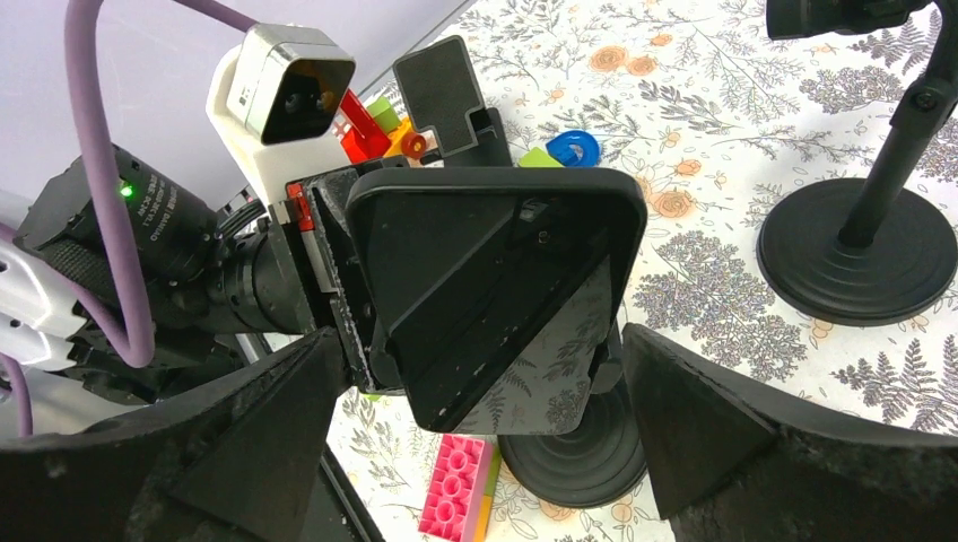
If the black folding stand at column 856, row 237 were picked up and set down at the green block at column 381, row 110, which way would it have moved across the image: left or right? Left.
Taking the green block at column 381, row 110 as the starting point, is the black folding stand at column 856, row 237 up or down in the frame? Down.
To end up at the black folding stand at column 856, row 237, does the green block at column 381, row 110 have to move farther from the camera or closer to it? Closer.
